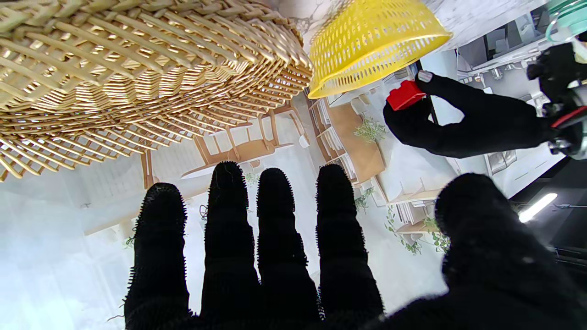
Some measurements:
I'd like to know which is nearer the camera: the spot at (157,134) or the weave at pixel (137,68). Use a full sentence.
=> When the spot at (157,134) and the weave at pixel (137,68) are compared by distance to the camera, the closer is the weave at pixel (137,68).
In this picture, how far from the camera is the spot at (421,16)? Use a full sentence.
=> The camera sees the spot at (421,16) at a depth of 28.3 cm.
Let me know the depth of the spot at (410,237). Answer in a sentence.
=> The distance from the camera to the spot at (410,237) comes out to 109.1 cm.
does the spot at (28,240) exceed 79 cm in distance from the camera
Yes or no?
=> No
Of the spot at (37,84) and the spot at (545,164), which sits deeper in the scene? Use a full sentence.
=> Between the spot at (545,164) and the spot at (37,84), the one that lies farther from the camera is the spot at (545,164).
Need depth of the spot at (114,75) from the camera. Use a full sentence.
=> Seen from the camera, the spot at (114,75) lies at a depth of 12.6 cm.
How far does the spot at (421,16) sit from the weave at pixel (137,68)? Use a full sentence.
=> A straight line from the weave at pixel (137,68) to the spot at (421,16) would be 30.2 cm long.
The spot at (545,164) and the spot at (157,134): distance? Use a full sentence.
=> The distance from the spot at (545,164) to the spot at (157,134) is 307.3 cm.
